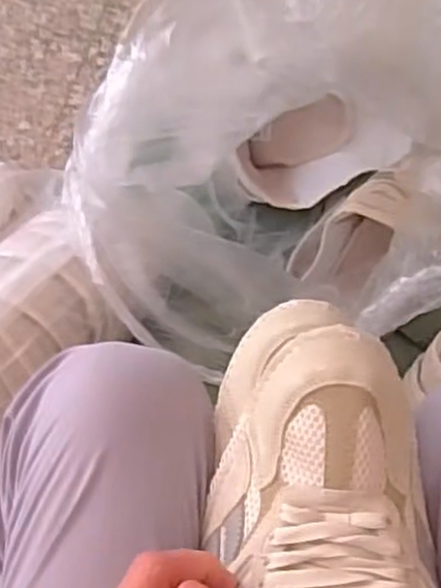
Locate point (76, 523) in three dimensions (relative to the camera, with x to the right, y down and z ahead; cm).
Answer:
(-7.2, 11.5, 36.0)

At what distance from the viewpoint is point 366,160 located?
77.3 cm

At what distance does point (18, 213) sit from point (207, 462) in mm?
471

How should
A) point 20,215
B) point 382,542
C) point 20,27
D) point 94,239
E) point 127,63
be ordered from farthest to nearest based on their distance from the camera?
1. point 20,27
2. point 20,215
3. point 94,239
4. point 127,63
5. point 382,542

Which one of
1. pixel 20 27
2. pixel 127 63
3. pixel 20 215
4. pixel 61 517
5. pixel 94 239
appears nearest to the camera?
pixel 61 517

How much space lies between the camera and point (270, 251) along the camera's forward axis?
77.2cm

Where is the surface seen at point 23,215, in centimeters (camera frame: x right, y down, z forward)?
(-20.4, -7.9, 78.5)

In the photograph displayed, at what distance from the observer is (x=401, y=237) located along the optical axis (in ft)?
2.242

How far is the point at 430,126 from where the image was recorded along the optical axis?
68.5 cm

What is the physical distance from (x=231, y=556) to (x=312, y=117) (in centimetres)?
54.5

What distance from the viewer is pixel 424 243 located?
642 millimetres

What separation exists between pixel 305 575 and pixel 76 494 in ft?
0.400

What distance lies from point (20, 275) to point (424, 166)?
37.6 centimetres

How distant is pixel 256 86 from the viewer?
66.8 cm

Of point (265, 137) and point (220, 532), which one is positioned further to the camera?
point (265, 137)

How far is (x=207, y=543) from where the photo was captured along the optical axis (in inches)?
14.66

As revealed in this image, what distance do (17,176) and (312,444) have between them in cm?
58.3

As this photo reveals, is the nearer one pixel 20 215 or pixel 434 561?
pixel 434 561

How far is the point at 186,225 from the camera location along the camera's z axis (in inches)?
25.81

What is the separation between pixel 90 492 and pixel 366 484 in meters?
0.137

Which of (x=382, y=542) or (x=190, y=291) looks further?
(x=190, y=291)

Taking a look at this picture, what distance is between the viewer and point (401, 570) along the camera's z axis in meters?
0.326

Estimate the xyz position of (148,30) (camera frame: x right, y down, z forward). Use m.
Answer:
(-0.054, -0.192, 0.585)
